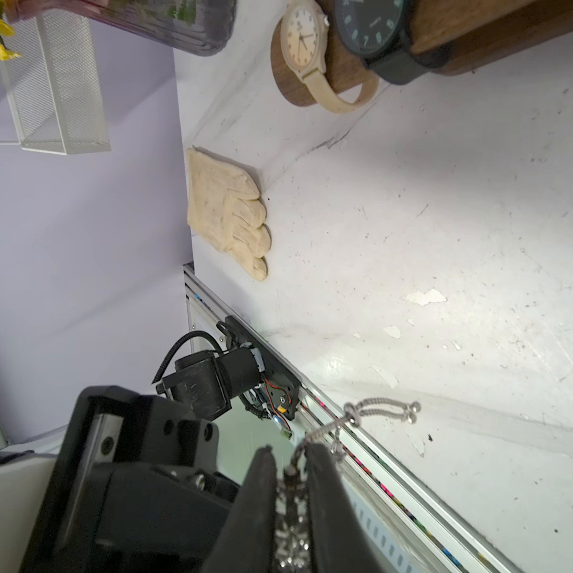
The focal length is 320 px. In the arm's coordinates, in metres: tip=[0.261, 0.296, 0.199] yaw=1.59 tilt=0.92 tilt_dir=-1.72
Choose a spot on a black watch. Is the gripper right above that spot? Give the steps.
Black watch: at (372, 22)
Where the gripper would land: (290, 463)
Error right in the picture ≈ -0.059 m (measured parallel to the ground, though from here the point appears right of the landing spot)
Error up in the picture ≈ 0.135 m
Picture right, in the arm's axes = (cos(yaw), sin(yaw)) = (cos(1.59), sin(1.59)) = (-0.019, 1.000)
Picture up, in the arm's axes = (-sin(yaw), cos(yaw)) = (-1.000, -0.019)
Move = error right × picture right + error up × picture up = -0.059 × (-0.019, 1.000) + 0.135 × (-1.000, -0.019) = (-0.134, -0.062) m
Target = tip + move = (0.261, 0.296) + (-0.134, -0.062) = (0.127, 0.234) m
Length of the move = √((-0.134)² + (-0.062)²) = 0.148 m
Lined up (within 0.02 m)? 0.148 ≥ 0.02, so no
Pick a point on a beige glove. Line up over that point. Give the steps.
Beige glove: at (228, 208)
Where the gripper would land: (290, 463)
Error right in the picture ≈ -0.373 m
Error up in the picture ≈ 0.017 m
Picture right, in the arm's axes = (cos(yaw), sin(yaw)) = (cos(1.59), sin(1.59)) = (-0.019, 1.000)
Picture up, in the arm's axes = (-sin(yaw), cos(yaw)) = (-1.000, -0.019)
Move = error right × picture right + error up × picture up = -0.373 × (-0.019, 1.000) + 0.017 × (-1.000, -0.019) = (-0.010, -0.373) m
Target = tip + move = (0.261, 0.296) + (-0.010, -0.373) = (0.251, -0.077) m
Length of the move = √((-0.010)² + (-0.373)²) = 0.373 m
Lined up before moving (within 0.02 m)? 0.373 ≥ 0.02, so no
